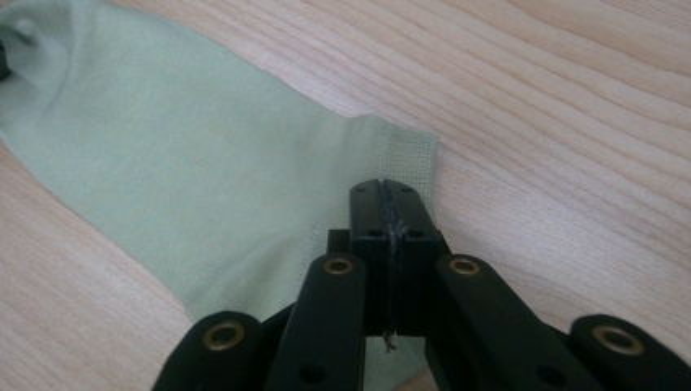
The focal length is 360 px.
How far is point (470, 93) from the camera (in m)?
0.13
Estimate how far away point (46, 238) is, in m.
0.12
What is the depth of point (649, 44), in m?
0.13
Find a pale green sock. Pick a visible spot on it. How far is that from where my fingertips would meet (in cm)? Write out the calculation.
Where the fingertips would meet: at (372, 215), depth ~ 11.2 cm
Pale green sock: at (204, 165), depth ~ 12.2 cm
Forward = object depth - fingertip depth = 12.2 - 11.2 = 1.0 cm
Right of the fingertips ~ -5.7 cm
Down from the fingertips ~ -1.7 cm
Total distance = sqrt(forward**2 + right**2 + down**2) = sqrt(1.0**2 + (-5.7)**2 + (-1.7)**2) = 6.0 cm
